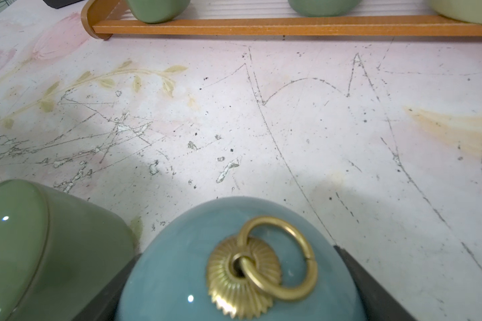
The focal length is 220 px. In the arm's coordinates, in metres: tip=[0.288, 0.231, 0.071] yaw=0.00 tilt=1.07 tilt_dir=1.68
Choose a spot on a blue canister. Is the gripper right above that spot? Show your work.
Blue canister: pixel (215, 283)
Going straight down, the gripper lands at: (239, 264)
Gap right in the image ≈ 0.001 m
Gap up in the image ≈ -0.008 m
Image right, in the arm's axes = (cos(yaw), sin(yaw)) = (cos(0.00), sin(0.00)) = (1.000, 0.000)
Image up, in the arm's axes = (-sin(yaw), cos(yaw)) = (0.000, 1.000)
Move = gap right * image right + gap up * image up = 0.001 * (1.000, 0.000) + (-0.008) * (0.000, 1.000) = (0.001, -0.008) m
Goal = tip + move = (0.288, 0.231) + (0.001, -0.008) = (0.289, 0.223) m
Length of the move = sqrt(0.001^2 + (-0.008)^2) = 0.008 m
Lined up (within 0.02 m)? 0.008 < 0.02, so yes
